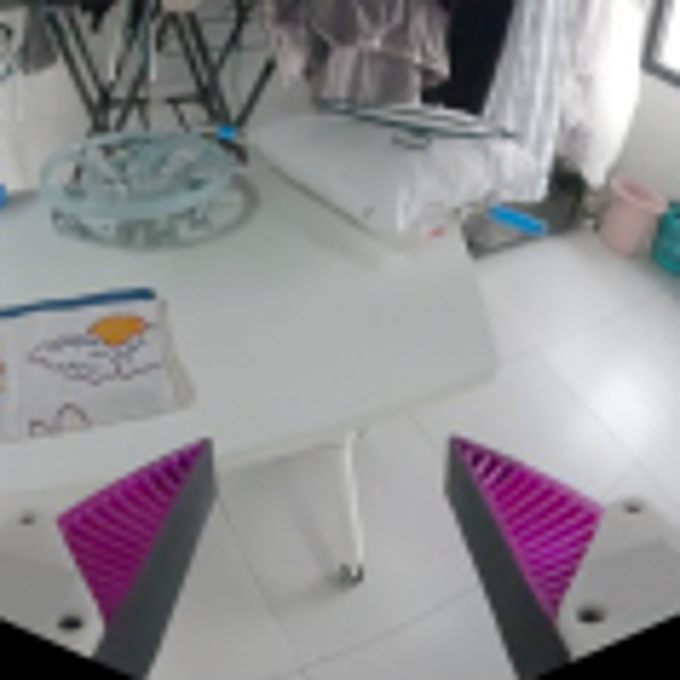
[request] Report the depth value at the point at column 54, row 216. I need it in inches.
[reply] 26.5
[request] At which pixel can you see a white table, and how far away, in inches?
[reply] column 296, row 319, 23.7 inches
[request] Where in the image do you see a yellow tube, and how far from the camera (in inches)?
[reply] not found
